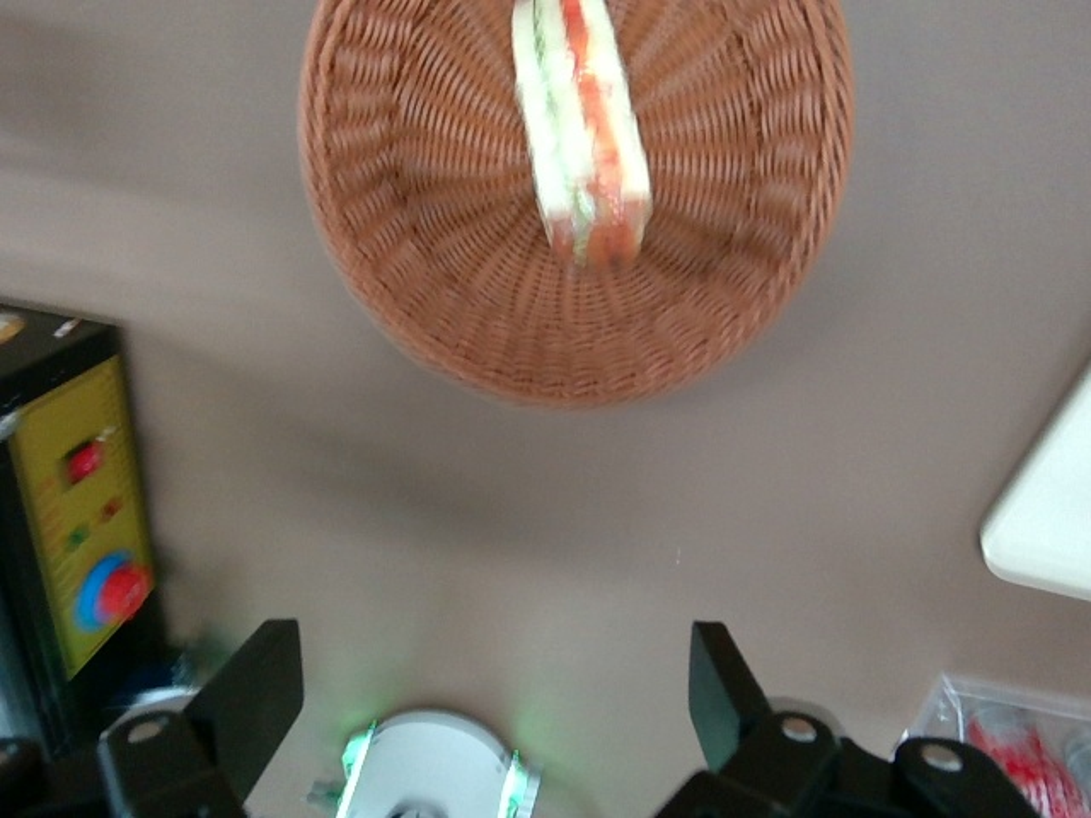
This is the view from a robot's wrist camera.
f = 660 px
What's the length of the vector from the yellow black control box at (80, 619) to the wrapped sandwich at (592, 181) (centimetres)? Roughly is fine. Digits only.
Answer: 50
